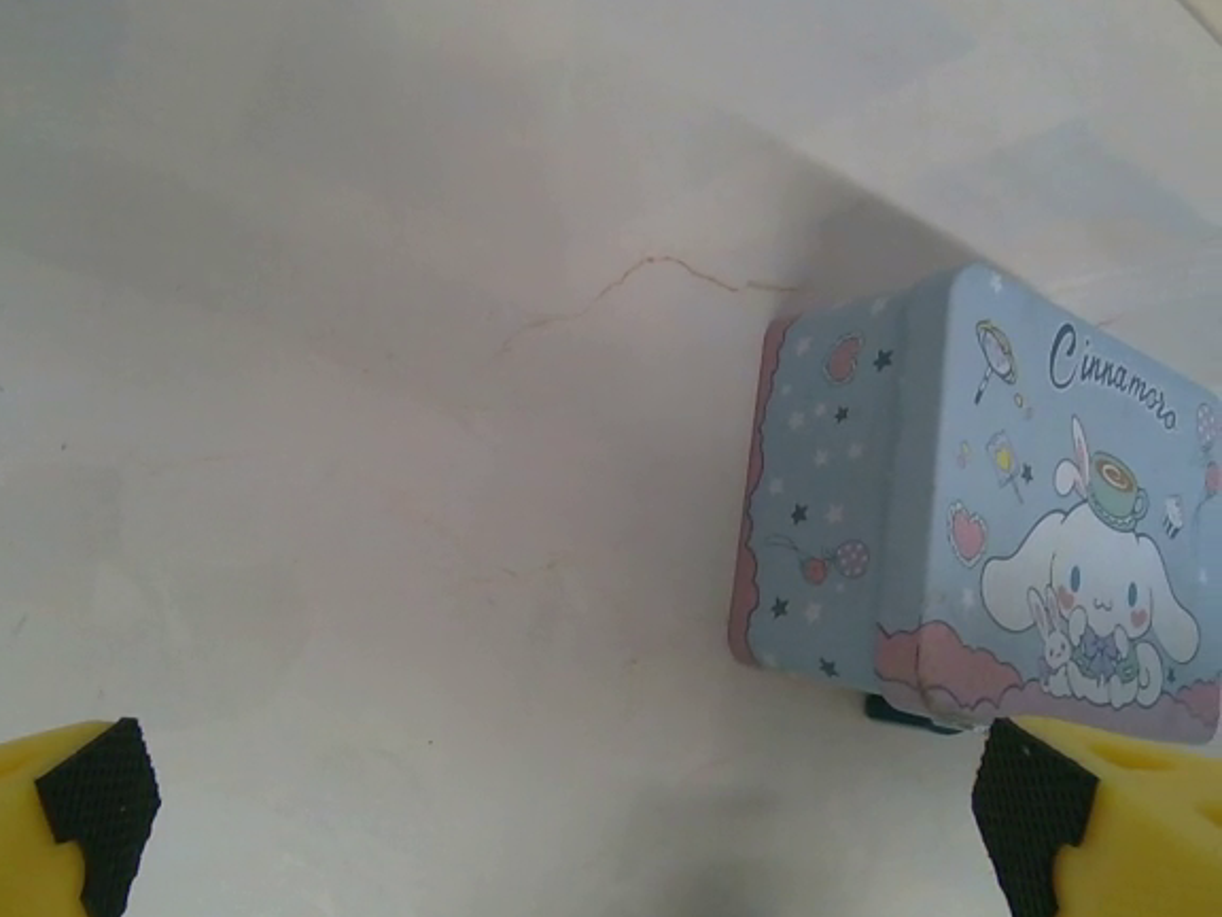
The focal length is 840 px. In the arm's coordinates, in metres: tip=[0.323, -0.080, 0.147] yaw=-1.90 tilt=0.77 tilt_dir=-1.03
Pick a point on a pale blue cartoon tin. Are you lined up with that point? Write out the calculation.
Pale blue cartoon tin: at (981, 485)
Where the gripper would land if it went straight down: (276, 645)
Gap right in the image ≈ 0.173 m
Gap up in the image ≈ 0.039 m
Image right, in the arm's axes = (cos(yaw), sin(yaw)) = (cos(-1.90), sin(-1.90)) = (-0.323, -0.946)
Image up, in the arm's axes = (-sin(yaw), cos(yaw)) = (0.946, -0.323)
Move = gap right * image right + gap up * image up = 0.173 * (-0.323, -0.946) + 0.039 * (0.946, -0.323) = (-0.019, -0.176) m
Goal = tip + move = (0.323, -0.080) + (-0.019, -0.176) = (0.304, -0.256) m
Distance to move = sqrt((-0.019)^2 + (-0.176)^2) = 0.177 m
Lined up (within 0.02 m)? 0.177 >= 0.02, so no
